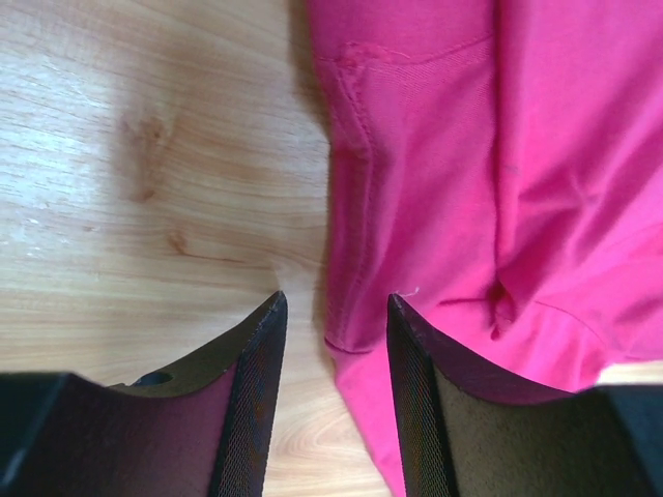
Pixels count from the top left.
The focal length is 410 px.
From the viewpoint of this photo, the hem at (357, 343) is 0.163 meters away.
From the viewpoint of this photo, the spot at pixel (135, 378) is 0.144 meters away.
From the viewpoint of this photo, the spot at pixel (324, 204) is 0.145 meters away.
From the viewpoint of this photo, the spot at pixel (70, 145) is 0.108 meters away.
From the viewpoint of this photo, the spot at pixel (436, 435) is 0.073 meters away.
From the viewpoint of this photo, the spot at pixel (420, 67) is 0.131 meters away.
